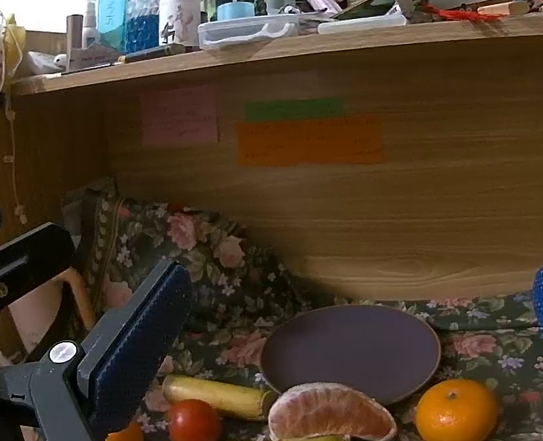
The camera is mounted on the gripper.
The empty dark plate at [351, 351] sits 0.447 m from the camera.
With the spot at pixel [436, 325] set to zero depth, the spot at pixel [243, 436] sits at -0.128 m.
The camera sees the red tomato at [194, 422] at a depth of 0.318 m.
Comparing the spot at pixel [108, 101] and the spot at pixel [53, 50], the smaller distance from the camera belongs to the spot at pixel [53, 50].
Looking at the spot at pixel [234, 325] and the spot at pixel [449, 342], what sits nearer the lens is the spot at pixel [449, 342].
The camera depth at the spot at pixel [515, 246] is 0.478 m.
